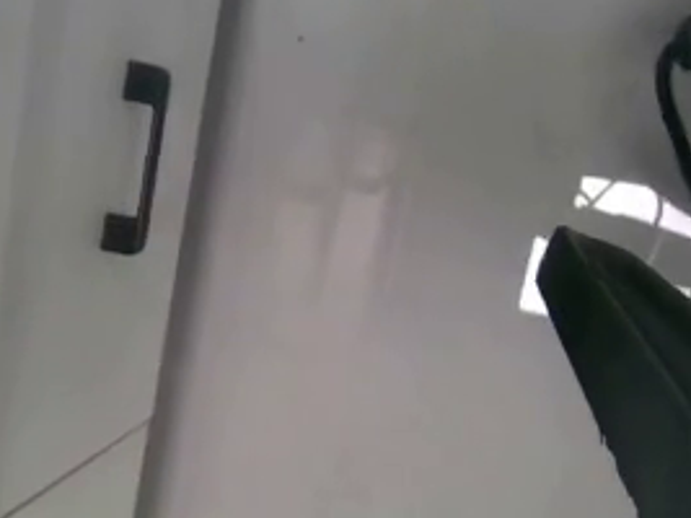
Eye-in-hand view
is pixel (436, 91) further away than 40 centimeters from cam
yep
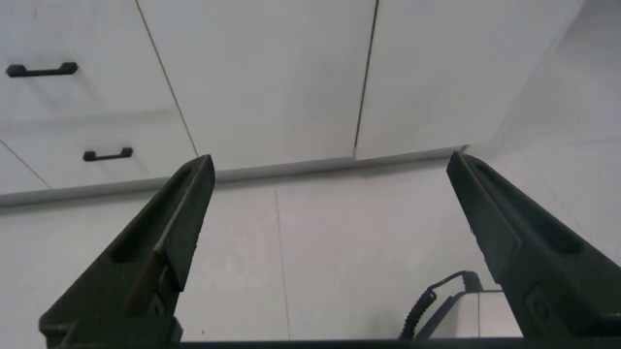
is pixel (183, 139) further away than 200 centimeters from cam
nope
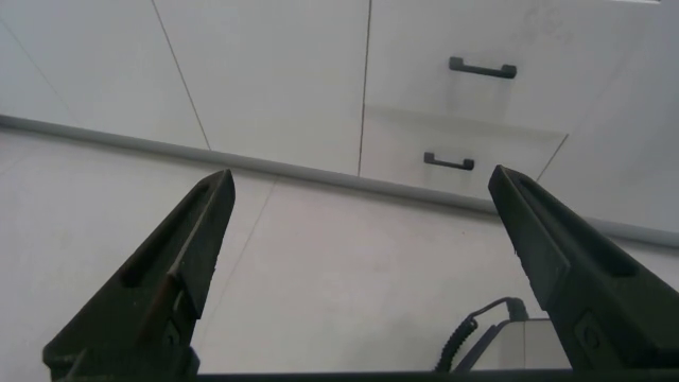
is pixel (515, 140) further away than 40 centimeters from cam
yep
